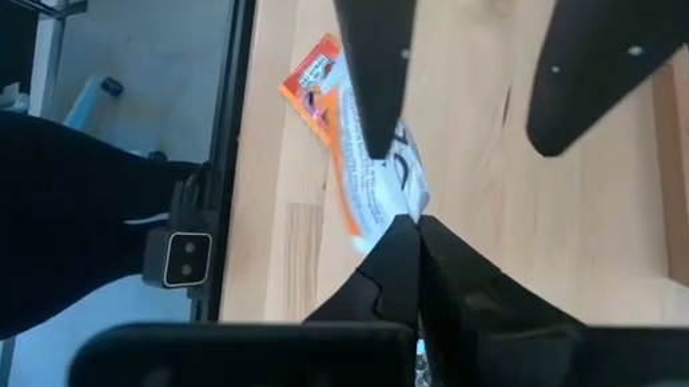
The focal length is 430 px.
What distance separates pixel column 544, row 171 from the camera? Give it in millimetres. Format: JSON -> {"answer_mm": 287}
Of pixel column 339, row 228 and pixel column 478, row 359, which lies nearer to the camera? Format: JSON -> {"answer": "pixel column 478, row 359"}
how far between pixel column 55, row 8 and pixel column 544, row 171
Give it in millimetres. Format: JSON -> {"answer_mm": 2245}
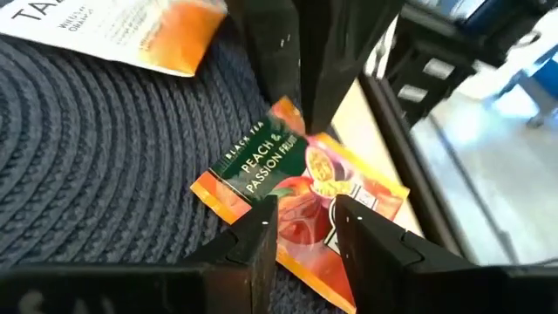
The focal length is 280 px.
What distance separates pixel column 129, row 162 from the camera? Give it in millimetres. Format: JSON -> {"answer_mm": 108}
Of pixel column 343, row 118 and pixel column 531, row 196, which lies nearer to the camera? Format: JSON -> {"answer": "pixel column 343, row 118"}
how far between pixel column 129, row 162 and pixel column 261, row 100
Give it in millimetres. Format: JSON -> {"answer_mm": 73}
